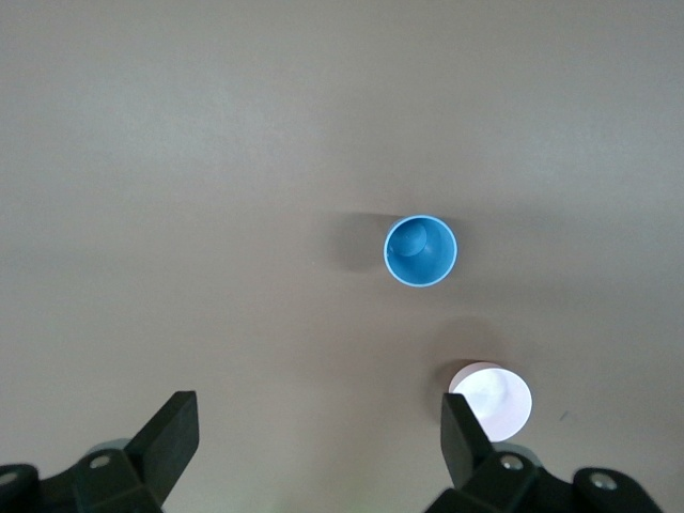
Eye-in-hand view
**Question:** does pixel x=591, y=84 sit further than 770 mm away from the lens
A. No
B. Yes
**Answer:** A. No

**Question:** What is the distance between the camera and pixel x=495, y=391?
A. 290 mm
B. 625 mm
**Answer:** B. 625 mm

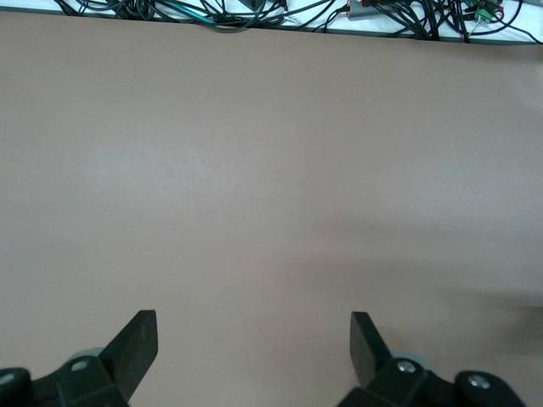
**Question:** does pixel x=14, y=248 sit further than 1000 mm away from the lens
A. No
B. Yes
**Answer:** A. No

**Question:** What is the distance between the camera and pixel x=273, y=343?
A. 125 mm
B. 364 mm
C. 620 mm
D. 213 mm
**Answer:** C. 620 mm

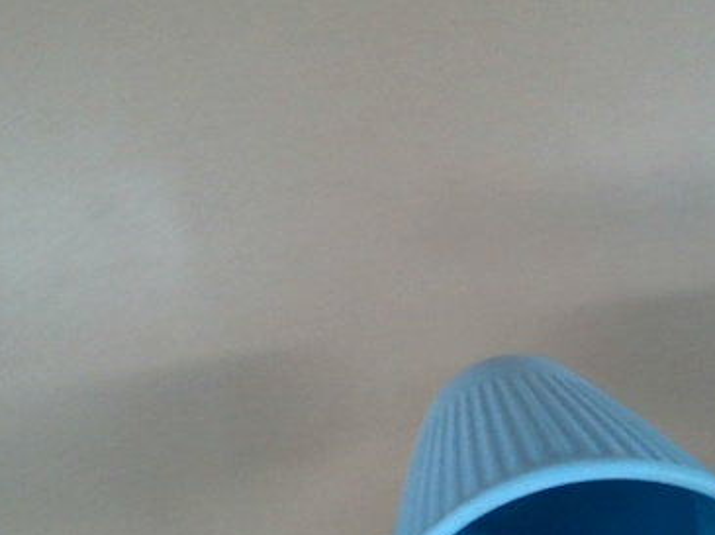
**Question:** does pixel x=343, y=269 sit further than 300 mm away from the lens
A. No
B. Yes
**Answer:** B. Yes

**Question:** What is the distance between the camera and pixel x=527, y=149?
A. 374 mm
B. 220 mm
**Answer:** A. 374 mm

